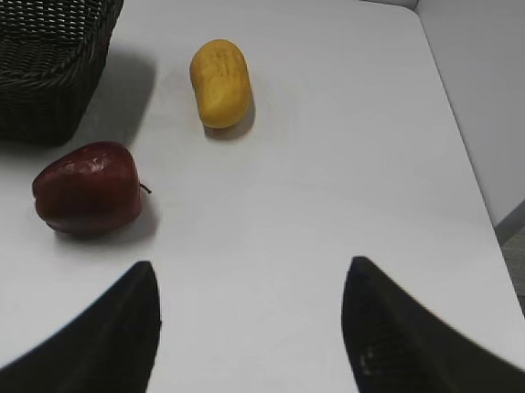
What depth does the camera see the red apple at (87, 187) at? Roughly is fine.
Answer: 34 cm or so.
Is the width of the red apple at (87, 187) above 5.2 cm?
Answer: Yep.
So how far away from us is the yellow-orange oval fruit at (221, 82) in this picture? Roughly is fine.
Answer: Roughly 45 cm.
